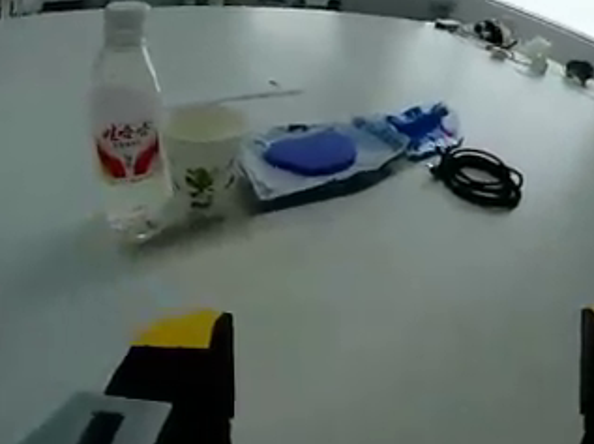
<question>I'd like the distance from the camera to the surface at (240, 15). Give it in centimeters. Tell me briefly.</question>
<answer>The range from the camera to the surface at (240, 15) is 93.4 cm.</answer>
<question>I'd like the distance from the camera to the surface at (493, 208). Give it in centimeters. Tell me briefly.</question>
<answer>Along the camera's viewing axis, the surface at (493, 208) is 41.4 cm out.</answer>
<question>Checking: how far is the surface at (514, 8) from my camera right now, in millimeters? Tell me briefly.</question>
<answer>The camera is separated from the surface at (514, 8) by 1935 mm.</answer>
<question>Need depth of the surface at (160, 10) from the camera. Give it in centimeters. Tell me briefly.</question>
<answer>From the lens, the surface at (160, 10) is about 87.3 cm away.</answer>
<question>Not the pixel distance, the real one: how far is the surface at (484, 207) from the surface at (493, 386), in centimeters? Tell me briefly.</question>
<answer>Going straight from the surface at (484, 207) to the surface at (493, 386) covers 24.0 cm.</answer>
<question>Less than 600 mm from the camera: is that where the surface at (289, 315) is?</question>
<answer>Yes</answer>
